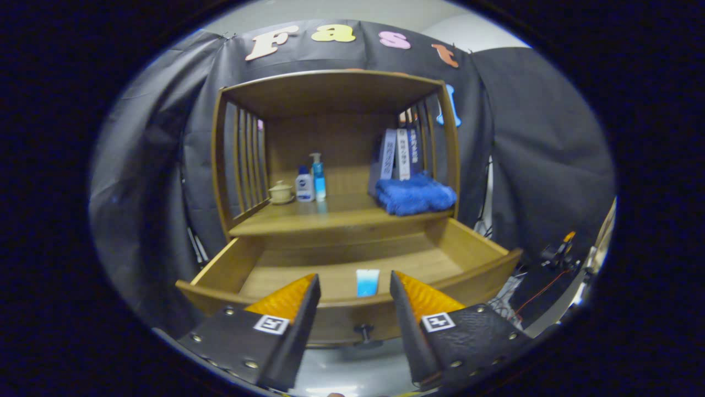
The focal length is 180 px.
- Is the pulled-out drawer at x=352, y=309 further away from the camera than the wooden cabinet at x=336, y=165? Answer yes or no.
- no
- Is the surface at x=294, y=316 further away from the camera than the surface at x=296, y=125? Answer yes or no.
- no
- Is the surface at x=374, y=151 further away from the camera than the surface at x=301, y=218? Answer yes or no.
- yes
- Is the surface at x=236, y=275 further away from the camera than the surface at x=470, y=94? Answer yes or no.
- no
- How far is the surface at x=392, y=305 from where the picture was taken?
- Maybe 17.5 cm.
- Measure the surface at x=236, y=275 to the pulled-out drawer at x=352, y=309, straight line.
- Roughly 28.9 cm in a straight line.
